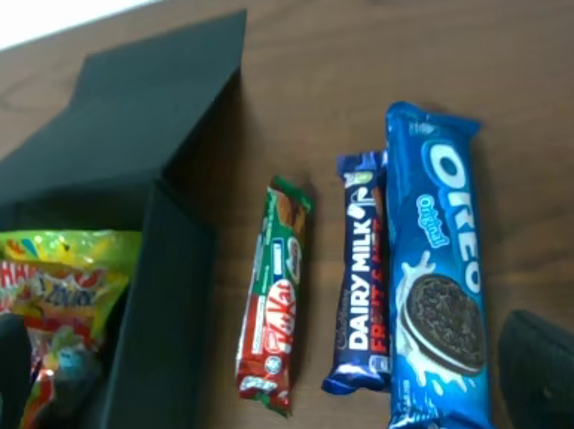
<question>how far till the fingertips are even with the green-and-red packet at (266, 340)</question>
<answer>Around 13.6 cm forward.</answer>
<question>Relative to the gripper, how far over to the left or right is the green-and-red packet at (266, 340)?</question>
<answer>Roughly 0.5 cm to the right for the green-and-red packet at (266, 340).</answer>
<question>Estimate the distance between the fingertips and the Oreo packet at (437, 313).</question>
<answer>The gap is 16.2 cm.</answer>
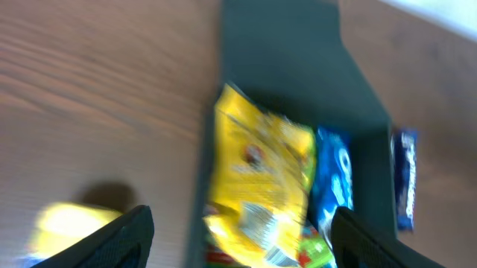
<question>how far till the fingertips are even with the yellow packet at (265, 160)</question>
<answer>Around 10.8 cm forward.</answer>
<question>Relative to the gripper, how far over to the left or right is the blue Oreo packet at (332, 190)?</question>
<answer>Roughly 10.1 cm to the right for the blue Oreo packet at (332, 190).</answer>
